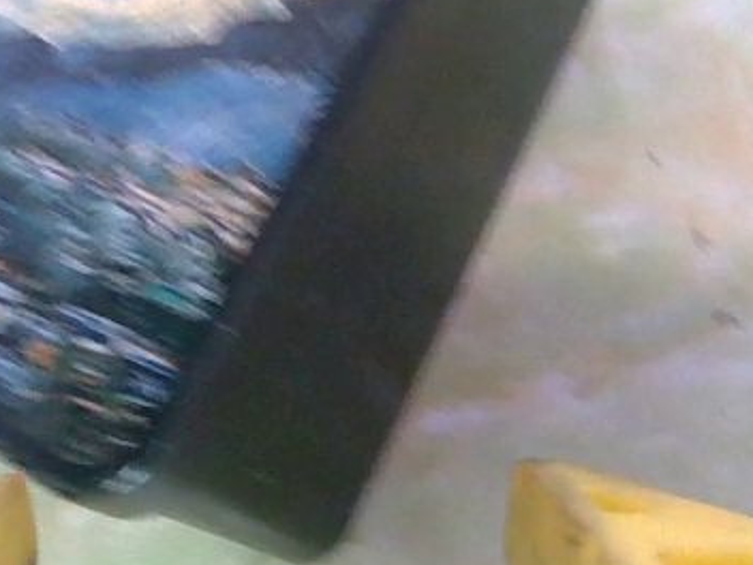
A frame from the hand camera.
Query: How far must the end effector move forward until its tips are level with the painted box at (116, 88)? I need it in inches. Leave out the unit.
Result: 3.2
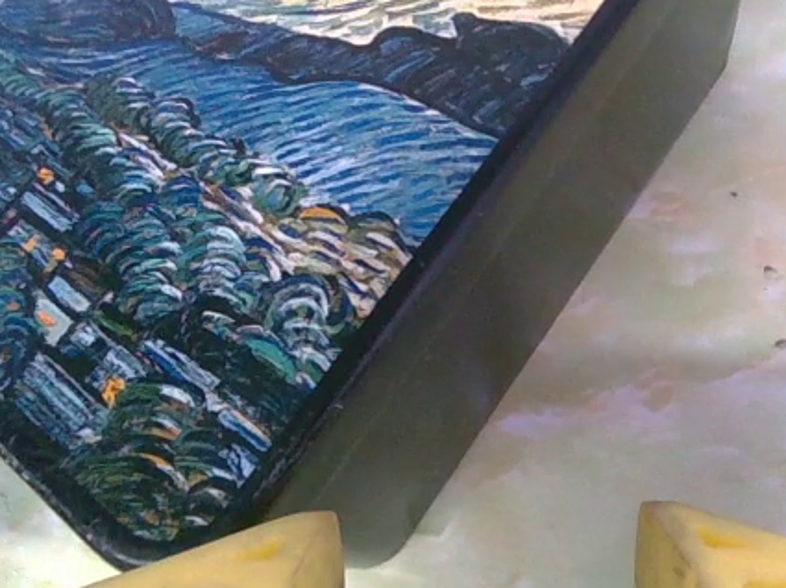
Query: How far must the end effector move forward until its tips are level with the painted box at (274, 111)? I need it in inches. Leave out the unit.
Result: 1.8
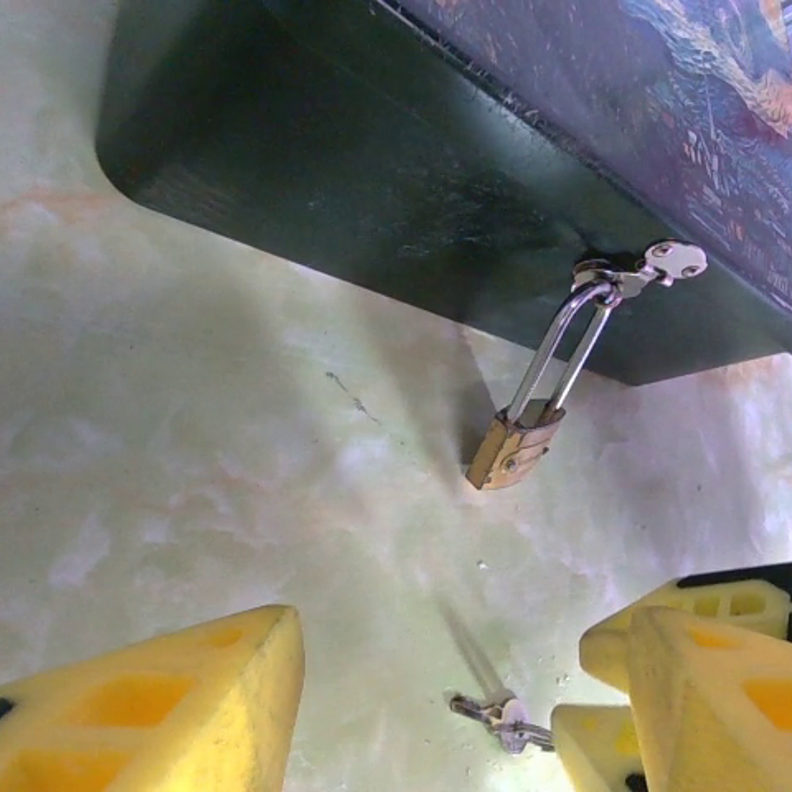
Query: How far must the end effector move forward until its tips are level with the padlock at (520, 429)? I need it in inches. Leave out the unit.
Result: 3.8
